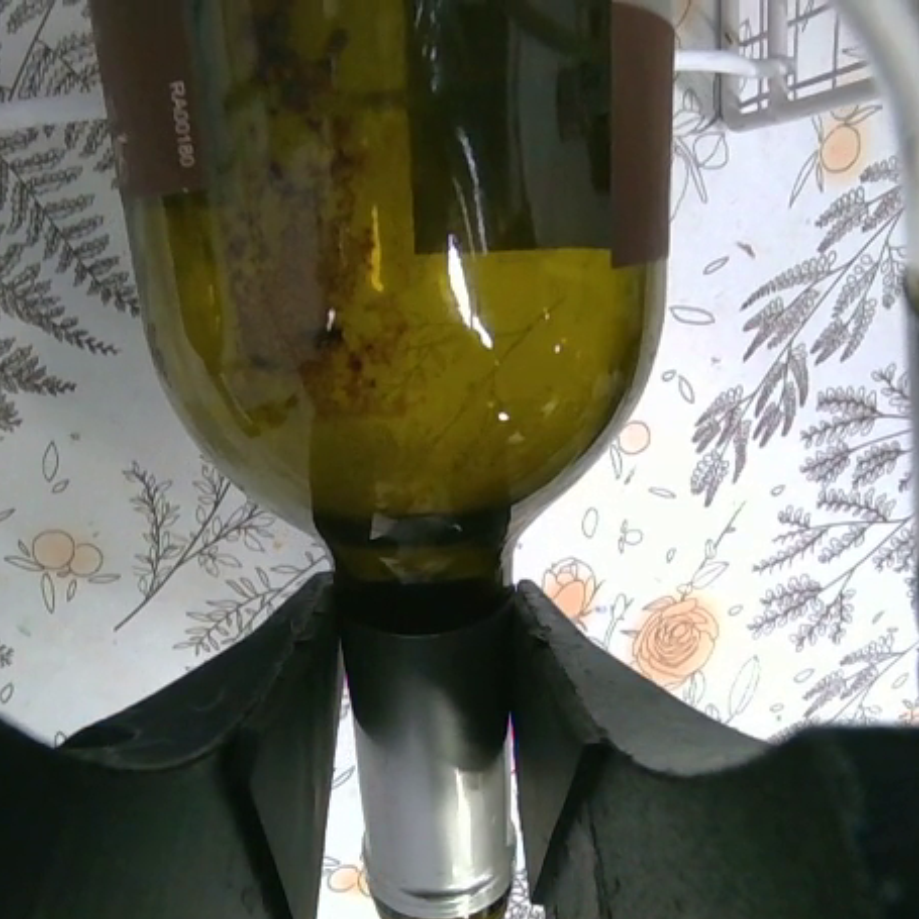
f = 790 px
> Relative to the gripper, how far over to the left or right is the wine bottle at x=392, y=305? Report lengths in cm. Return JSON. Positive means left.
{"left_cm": 0.3}
